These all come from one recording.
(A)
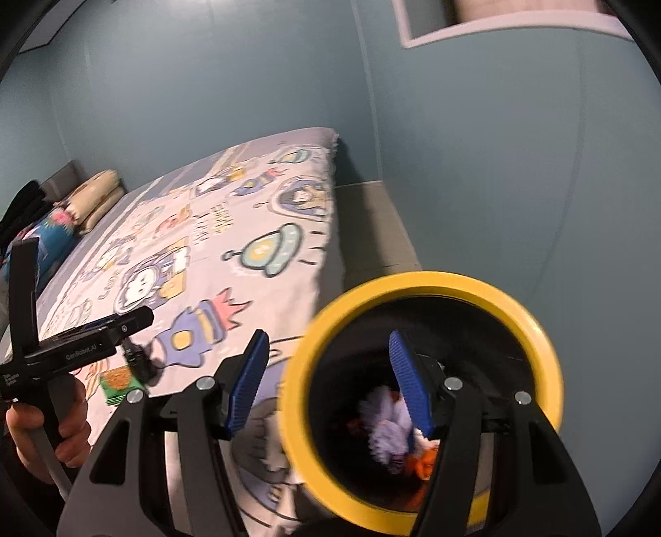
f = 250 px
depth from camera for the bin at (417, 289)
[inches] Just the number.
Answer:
10.9
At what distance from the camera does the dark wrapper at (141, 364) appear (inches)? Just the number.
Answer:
11.2
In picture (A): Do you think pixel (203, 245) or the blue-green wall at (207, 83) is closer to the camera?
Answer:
pixel (203, 245)
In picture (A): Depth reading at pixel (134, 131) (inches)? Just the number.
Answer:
50.4
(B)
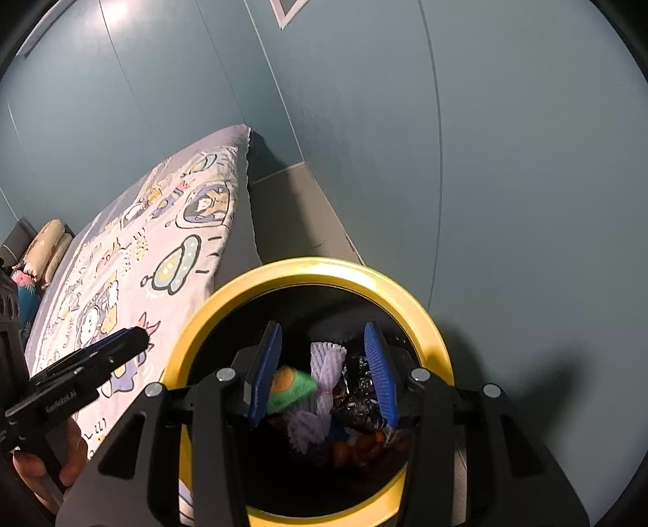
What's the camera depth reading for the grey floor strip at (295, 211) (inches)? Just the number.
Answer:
51.3
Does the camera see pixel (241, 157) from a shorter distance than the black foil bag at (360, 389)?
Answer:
no
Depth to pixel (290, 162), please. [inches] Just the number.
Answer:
64.7
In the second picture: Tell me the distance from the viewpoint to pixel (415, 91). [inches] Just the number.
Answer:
7.7
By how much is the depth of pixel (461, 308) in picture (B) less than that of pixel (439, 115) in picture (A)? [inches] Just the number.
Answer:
8.8
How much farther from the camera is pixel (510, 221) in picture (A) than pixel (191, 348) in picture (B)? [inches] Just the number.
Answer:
4.6
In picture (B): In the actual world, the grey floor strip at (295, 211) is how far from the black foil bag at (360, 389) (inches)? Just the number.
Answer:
43.5
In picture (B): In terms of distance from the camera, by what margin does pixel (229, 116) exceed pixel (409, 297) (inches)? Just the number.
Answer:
43.2
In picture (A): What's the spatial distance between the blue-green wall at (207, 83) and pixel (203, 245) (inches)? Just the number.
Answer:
54.4
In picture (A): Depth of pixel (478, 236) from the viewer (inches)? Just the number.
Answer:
18.9
